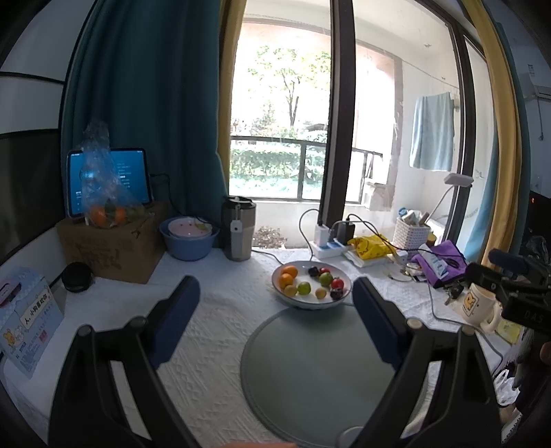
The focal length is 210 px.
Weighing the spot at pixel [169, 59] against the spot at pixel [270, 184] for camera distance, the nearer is the spot at pixel [169, 59].
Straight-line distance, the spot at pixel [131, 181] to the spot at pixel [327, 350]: 0.595 meters.
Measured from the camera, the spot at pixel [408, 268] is 0.516 meters away.
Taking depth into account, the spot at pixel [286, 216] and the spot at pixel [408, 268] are 1.627 meters apart.
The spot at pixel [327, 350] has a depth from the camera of 0.294 meters.
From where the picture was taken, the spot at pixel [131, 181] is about 0.465 meters away.
